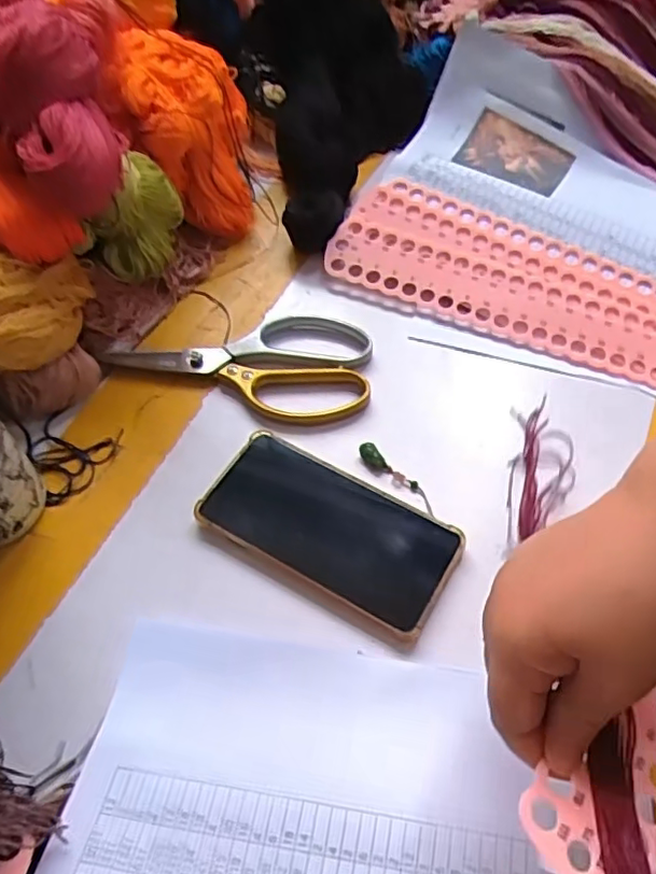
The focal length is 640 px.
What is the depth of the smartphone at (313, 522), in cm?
41.5
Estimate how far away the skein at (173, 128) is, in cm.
54.3
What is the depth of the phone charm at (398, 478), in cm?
43.5
